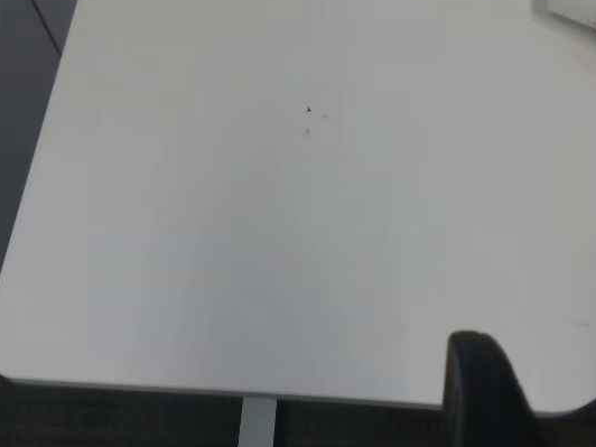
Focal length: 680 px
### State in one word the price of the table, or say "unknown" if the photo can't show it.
Unknown

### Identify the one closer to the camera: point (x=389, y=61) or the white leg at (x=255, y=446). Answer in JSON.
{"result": "point (x=389, y=61)"}

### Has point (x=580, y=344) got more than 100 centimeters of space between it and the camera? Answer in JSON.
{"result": false}

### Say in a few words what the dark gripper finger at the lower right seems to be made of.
Black plastic or rubber

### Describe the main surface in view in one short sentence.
It is a plain white tabletop with a few small dark marks.

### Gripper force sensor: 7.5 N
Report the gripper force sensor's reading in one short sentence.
The gripper force sensor reads 7.5 N.

